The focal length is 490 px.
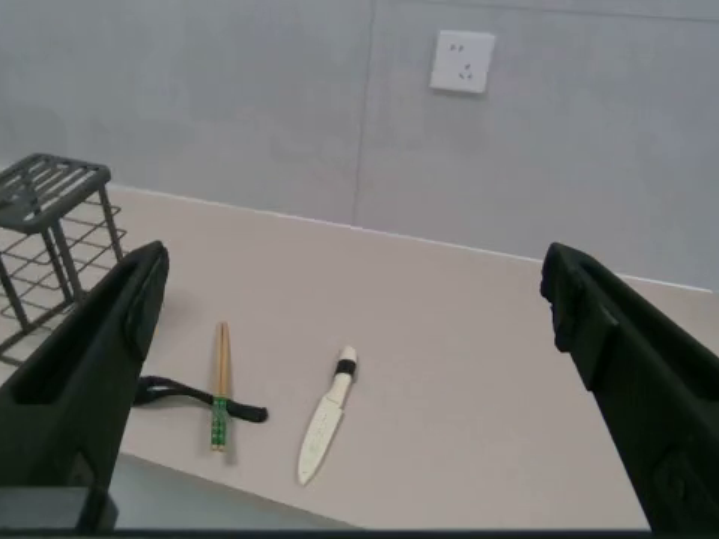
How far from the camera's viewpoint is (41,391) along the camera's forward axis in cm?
7.8

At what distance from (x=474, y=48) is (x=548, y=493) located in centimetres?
65.8

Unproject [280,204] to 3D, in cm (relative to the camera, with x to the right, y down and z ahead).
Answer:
(-16.6, -13.5, 100.4)

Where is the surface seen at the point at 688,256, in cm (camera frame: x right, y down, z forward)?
(58.0, -2.2, 89.9)

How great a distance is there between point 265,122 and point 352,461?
666 mm

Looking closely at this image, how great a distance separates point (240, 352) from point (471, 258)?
483mm

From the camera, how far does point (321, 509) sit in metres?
0.447

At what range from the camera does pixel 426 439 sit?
1.748ft

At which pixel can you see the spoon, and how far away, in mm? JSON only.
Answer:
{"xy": [171, 393], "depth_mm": 516}

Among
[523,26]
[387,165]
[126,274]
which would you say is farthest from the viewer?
[387,165]

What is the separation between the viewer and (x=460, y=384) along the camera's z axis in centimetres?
61.4

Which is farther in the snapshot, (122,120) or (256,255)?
(122,120)

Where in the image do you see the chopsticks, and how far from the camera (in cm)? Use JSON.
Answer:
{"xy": [222, 385], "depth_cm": 54.2}

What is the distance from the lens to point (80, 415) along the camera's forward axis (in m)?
0.074

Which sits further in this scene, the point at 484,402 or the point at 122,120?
the point at 122,120

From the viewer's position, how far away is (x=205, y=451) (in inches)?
19.05

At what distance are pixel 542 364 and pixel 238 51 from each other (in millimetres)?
729

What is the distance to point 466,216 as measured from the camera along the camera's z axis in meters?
0.939

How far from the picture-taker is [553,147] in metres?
0.853
